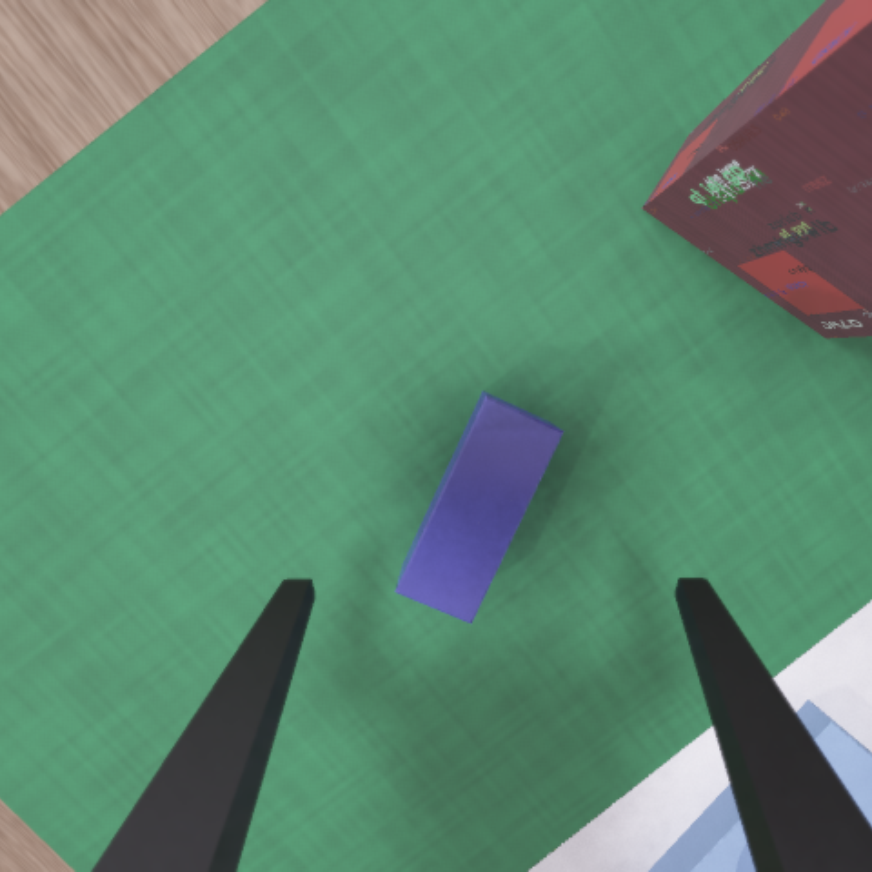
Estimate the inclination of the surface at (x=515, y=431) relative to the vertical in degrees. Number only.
90
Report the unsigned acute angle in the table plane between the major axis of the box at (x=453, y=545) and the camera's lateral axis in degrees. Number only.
66
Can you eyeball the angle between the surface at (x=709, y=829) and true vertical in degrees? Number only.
0
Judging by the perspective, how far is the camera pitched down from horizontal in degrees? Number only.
82
